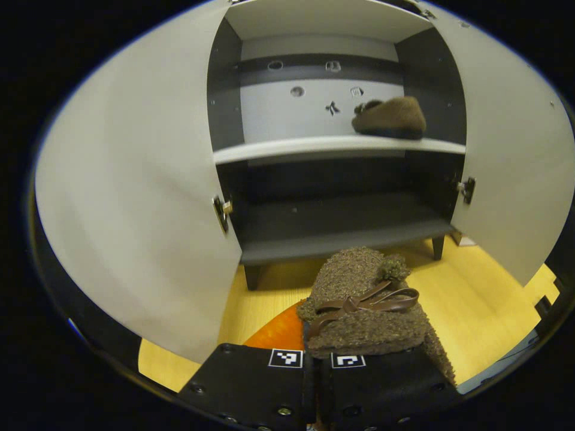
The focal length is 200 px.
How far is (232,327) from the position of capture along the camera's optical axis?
32.6cm

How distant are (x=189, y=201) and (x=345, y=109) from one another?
0.516m

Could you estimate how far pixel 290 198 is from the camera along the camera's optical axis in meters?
0.583

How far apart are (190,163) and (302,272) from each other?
0.366 metres

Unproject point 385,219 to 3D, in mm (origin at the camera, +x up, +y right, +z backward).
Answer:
(-10, 228, -405)

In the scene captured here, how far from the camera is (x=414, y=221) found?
0.368 metres

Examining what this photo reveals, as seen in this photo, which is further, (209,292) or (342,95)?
(342,95)

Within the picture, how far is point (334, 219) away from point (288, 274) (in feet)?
0.626

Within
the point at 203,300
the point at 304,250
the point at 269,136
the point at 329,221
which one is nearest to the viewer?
the point at 203,300

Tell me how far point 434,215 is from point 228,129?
0.554 meters

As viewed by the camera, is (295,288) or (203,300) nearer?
(203,300)

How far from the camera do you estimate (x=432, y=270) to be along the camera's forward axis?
35.9cm

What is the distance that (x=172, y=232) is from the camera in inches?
6.97

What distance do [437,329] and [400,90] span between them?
2.487ft

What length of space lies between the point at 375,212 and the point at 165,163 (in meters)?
0.449

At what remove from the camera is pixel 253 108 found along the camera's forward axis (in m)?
0.482

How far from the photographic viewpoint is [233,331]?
0.316 metres

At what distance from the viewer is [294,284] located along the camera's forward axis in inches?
16.51

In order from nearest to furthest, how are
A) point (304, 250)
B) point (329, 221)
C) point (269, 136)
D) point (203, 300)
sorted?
1. point (203, 300)
2. point (304, 250)
3. point (329, 221)
4. point (269, 136)

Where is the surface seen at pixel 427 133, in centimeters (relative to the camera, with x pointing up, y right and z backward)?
(25.4, 35.5, -35.7)

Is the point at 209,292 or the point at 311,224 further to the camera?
the point at 311,224

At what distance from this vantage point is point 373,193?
0.539 metres

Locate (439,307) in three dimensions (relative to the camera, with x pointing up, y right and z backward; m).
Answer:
(-0.225, 0.307, -0.261)
